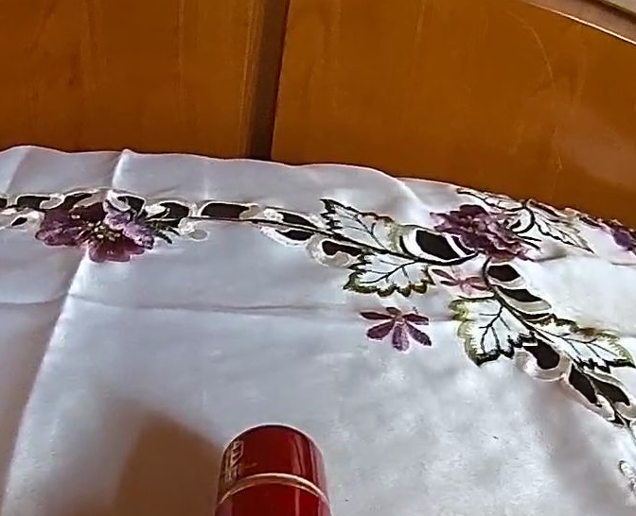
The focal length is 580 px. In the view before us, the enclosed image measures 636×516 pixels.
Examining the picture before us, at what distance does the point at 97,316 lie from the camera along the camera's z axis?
205 millimetres

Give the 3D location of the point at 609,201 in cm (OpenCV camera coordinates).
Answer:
(26.2, -6.3, 48.3)

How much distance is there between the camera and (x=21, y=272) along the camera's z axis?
0.725ft

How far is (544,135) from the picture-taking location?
0.449 metres

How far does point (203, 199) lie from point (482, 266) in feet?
0.495

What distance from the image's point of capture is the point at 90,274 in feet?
0.750

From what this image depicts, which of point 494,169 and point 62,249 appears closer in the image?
point 62,249

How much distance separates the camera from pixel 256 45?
397 millimetres

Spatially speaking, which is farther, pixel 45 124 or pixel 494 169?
pixel 494 169

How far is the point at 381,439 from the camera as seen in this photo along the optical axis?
178 mm

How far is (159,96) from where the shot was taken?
405 mm

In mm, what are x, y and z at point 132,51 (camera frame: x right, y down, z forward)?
(-126, -154, 385)

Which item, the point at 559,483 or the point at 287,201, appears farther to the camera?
the point at 287,201

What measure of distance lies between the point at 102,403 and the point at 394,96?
33.1 centimetres

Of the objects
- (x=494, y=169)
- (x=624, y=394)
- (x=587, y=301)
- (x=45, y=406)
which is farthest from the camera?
(x=494, y=169)

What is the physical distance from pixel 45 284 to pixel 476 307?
0.607ft

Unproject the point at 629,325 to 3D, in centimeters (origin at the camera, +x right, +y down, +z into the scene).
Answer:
(16.7, 2.8, 27.9)

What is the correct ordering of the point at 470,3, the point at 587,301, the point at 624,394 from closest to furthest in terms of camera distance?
the point at 624,394, the point at 587,301, the point at 470,3

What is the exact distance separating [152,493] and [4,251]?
0.150 meters

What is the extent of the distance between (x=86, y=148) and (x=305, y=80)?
0.554 feet

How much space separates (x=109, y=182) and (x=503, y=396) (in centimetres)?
23.1

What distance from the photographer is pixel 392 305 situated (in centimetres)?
25.1

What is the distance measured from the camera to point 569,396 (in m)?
0.214
